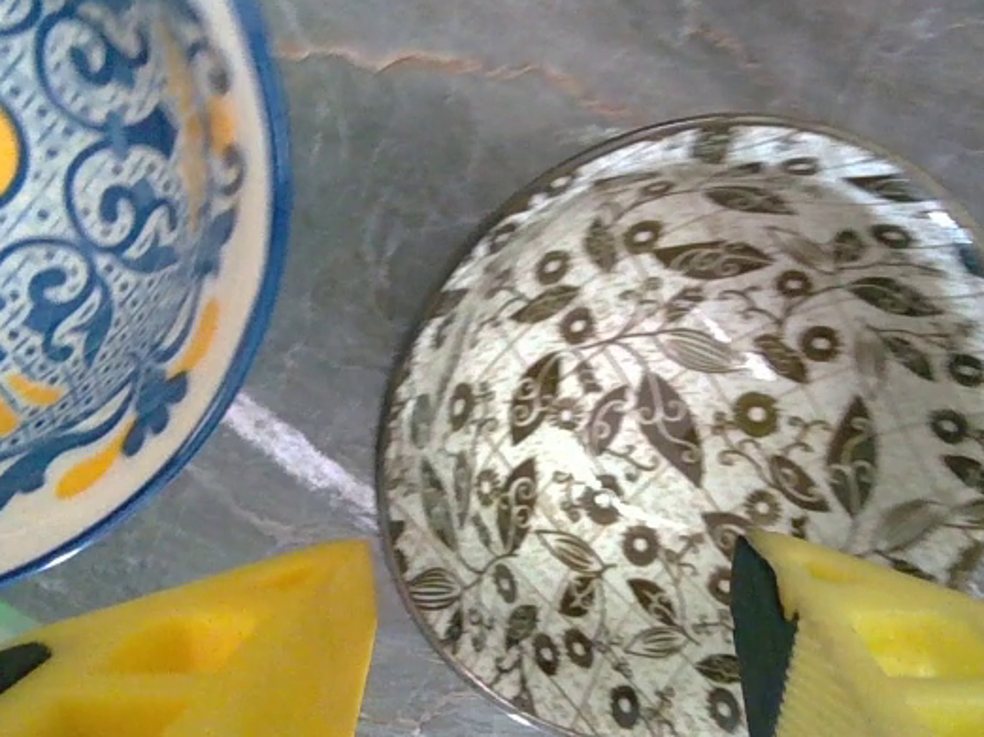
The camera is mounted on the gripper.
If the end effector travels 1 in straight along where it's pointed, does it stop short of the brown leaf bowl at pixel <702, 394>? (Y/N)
Y
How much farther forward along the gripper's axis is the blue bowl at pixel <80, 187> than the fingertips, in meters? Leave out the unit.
0.053
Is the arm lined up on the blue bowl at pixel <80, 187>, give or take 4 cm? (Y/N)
N
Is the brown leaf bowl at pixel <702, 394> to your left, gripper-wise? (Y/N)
N
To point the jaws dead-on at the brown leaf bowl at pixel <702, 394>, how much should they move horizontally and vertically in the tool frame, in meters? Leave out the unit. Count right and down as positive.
[0.036, 0.024]
